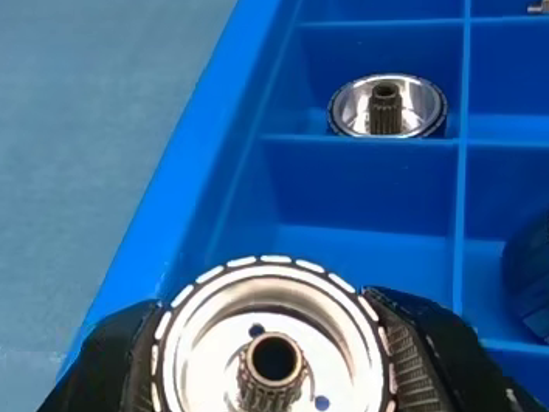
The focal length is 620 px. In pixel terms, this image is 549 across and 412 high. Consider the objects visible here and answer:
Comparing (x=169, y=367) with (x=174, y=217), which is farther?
(x=174, y=217)

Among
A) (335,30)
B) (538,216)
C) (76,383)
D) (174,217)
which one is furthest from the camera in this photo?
(335,30)

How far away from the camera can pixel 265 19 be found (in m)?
0.180

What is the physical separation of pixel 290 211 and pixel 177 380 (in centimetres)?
11.7

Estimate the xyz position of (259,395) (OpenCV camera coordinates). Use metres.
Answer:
(-0.002, 0.027, 0.085)

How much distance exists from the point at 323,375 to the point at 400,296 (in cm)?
1.7

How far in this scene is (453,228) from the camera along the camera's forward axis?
0.169 meters

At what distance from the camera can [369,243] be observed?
0.642 feet

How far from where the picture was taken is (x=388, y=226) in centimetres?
19.2

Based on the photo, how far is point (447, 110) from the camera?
0.202 metres

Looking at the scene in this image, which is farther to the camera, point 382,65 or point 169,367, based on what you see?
point 382,65

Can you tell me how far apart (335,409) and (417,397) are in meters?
0.013

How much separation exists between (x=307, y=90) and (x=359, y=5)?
1.88 inches

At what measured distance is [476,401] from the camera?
2.78 inches

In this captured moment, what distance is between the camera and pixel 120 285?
0.401 feet

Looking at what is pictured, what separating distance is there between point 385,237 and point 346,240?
1.2 cm

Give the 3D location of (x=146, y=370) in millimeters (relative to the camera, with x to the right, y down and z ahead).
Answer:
(-17, 23, 82)

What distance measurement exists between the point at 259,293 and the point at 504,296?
10.7cm

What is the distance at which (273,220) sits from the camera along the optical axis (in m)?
0.196

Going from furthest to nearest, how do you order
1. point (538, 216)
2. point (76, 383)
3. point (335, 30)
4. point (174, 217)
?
1. point (335, 30)
2. point (538, 216)
3. point (174, 217)
4. point (76, 383)

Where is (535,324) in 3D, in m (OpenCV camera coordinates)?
(0.066, 0.031, 0.163)

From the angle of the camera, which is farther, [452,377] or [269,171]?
[269,171]

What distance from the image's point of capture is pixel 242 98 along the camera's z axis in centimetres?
15.7
